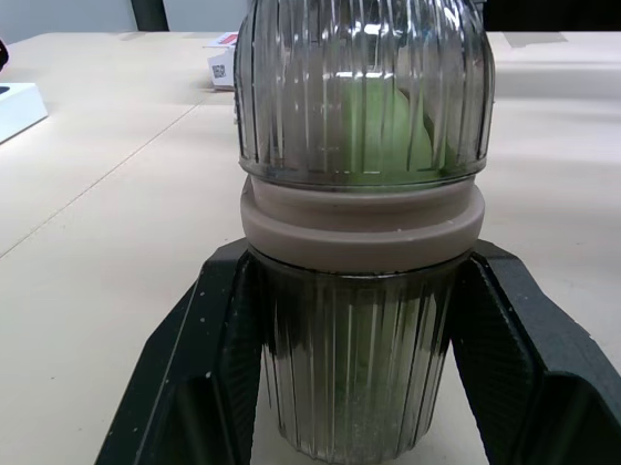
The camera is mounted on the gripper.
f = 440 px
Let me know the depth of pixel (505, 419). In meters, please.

0.065 m

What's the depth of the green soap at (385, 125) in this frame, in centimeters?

6.1 cm

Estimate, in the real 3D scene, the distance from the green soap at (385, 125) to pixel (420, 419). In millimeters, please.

63 mm

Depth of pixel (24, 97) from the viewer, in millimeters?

330 mm

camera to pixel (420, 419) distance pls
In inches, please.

3.6 in

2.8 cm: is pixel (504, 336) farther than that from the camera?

yes

